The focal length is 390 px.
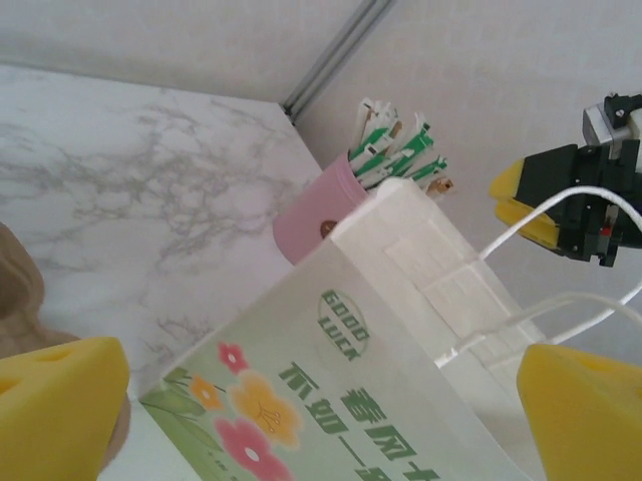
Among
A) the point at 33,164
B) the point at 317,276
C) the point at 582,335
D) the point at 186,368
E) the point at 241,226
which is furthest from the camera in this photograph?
the point at 582,335

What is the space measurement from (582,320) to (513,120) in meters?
0.320

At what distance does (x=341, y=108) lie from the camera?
30.51 inches

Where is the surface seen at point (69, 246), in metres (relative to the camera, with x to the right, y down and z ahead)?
(-0.233, 0.007, 0.362)

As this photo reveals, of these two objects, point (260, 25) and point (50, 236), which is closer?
point (50, 236)

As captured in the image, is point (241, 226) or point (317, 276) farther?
point (241, 226)

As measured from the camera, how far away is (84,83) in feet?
1.571

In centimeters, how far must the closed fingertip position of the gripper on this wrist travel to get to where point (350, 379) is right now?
10.2

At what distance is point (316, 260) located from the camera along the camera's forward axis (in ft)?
0.567

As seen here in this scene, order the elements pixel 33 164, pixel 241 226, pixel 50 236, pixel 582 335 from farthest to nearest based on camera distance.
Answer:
pixel 582 335, pixel 241 226, pixel 33 164, pixel 50 236

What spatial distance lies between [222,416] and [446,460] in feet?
0.505

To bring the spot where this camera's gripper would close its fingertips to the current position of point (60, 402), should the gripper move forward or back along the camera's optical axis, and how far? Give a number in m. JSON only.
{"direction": "back", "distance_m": 0.023}

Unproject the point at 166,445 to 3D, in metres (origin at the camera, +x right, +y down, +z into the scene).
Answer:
(-0.127, 0.171, 0.323)

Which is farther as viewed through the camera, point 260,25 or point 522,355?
point 260,25

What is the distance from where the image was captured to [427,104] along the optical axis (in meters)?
0.673

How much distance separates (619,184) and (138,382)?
0.403 m

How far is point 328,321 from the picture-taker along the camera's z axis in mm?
182

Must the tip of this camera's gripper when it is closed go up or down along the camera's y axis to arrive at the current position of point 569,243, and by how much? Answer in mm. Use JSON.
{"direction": "up", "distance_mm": 26}

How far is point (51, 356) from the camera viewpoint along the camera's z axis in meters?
0.079

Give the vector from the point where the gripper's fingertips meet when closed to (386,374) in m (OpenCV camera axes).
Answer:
(0.029, 0.031, 0.081)

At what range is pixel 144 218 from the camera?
0.431 metres

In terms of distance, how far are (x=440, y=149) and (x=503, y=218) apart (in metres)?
0.336

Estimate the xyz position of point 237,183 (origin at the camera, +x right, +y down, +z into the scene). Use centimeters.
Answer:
(-11.8, -7.8, 56.1)

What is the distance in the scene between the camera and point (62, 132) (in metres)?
0.423

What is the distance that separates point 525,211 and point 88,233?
15.69 inches

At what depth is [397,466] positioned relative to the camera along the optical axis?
0.195 metres
